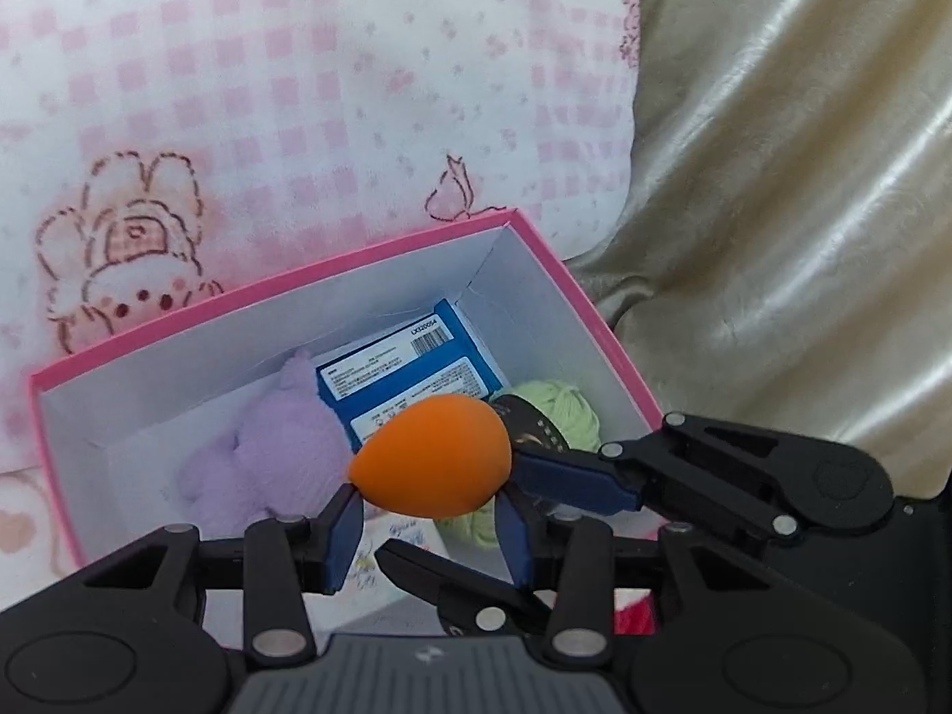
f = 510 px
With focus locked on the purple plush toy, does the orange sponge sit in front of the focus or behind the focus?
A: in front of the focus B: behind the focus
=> A
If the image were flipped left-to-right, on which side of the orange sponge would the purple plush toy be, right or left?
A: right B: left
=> A
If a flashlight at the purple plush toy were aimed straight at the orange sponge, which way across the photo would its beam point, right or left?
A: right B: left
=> A
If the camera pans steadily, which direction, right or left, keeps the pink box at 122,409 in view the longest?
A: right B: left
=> B
